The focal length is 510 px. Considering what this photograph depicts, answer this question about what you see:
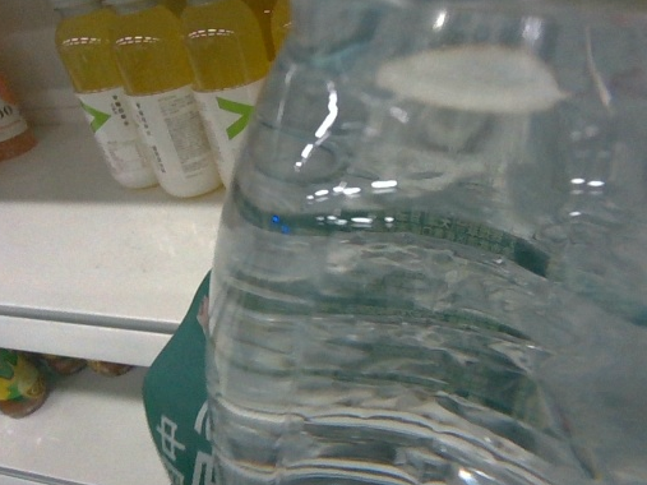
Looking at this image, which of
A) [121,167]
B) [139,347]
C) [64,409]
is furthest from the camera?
[64,409]

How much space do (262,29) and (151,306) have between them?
0.731 ft

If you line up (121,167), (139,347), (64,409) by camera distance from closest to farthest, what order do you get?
(139,347), (121,167), (64,409)

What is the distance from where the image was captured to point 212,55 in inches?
15.16

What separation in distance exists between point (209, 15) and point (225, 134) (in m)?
0.089

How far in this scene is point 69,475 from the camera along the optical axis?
62.0 cm

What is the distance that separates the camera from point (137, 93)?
16.55 inches

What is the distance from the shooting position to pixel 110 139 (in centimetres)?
47.3

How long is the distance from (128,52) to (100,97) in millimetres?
64

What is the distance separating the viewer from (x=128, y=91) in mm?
425

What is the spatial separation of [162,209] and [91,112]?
0.347 ft

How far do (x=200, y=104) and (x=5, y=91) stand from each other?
0.356 meters

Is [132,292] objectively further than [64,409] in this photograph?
No

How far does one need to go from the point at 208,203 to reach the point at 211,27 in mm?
153

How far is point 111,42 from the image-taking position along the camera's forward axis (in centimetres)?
41.4

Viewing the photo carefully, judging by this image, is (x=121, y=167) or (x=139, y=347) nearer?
(x=139, y=347)

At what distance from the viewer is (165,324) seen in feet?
1.128

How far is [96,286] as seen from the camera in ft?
1.285

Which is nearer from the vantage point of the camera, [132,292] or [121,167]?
[132,292]

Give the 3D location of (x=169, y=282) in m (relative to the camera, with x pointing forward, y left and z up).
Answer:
(0.379, 0.112, -0.029)

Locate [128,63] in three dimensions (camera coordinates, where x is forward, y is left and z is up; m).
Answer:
(0.411, 0.155, 0.143)

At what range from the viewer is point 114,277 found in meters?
0.397

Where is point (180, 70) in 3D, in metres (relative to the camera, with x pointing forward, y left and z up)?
(0.409, 0.113, 0.137)
